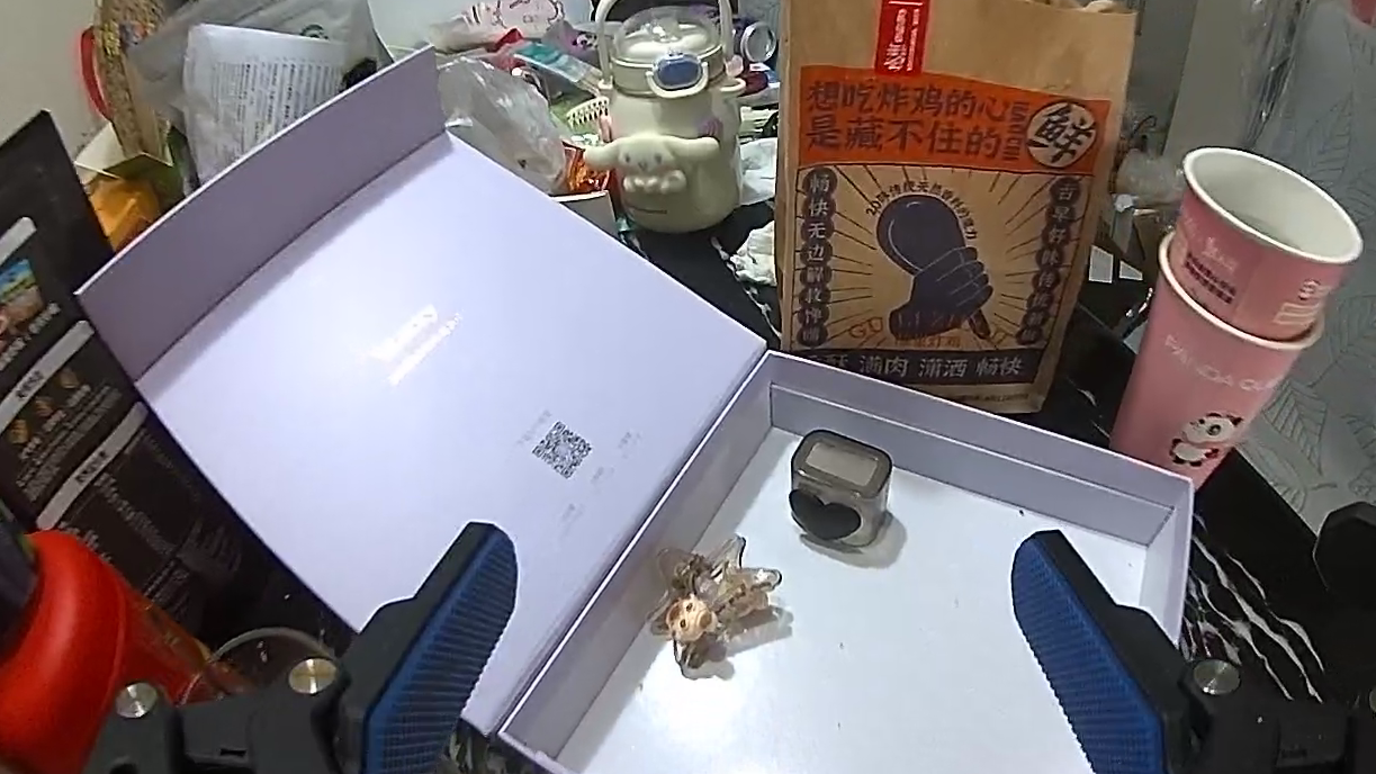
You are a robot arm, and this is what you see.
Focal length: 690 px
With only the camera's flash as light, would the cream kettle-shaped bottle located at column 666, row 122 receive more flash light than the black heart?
no

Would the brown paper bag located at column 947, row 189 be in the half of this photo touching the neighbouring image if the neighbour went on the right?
yes

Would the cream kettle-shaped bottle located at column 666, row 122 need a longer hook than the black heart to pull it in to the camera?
yes

